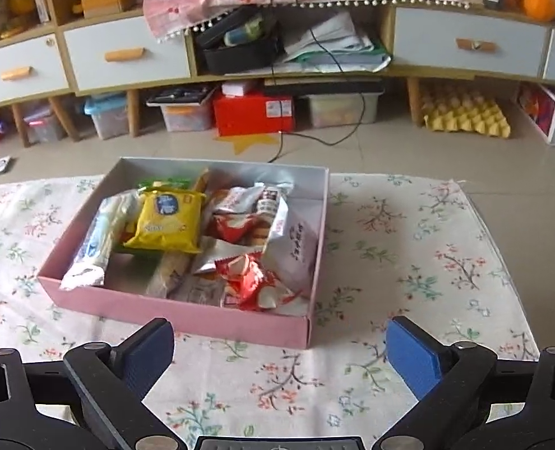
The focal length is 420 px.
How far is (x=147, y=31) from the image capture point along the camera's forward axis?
0.981 m

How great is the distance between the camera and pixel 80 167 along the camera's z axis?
3.755 ft

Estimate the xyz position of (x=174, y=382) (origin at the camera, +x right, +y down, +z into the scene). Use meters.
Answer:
(-0.081, 0.124, 0.307)

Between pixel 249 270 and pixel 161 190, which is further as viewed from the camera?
pixel 161 190

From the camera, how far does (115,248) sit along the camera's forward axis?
36.6cm

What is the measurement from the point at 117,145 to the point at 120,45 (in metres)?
0.323

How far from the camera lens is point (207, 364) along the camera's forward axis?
0.320 m

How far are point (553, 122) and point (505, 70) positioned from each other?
245 millimetres

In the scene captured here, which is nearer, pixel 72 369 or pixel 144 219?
pixel 72 369

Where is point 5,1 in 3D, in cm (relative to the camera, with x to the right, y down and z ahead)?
(-88.2, -72.2, 99.9)

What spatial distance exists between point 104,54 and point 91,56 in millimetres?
43

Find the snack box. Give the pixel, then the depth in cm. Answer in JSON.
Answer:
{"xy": [190, 313], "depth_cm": 31.8}

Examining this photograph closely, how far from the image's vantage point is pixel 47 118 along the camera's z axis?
3.925ft

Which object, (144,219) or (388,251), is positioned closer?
(144,219)

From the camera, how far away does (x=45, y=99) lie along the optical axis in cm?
115.5

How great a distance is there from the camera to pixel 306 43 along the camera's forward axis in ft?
3.351

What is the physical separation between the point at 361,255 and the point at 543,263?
0.627 m

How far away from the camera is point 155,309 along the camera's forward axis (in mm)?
324
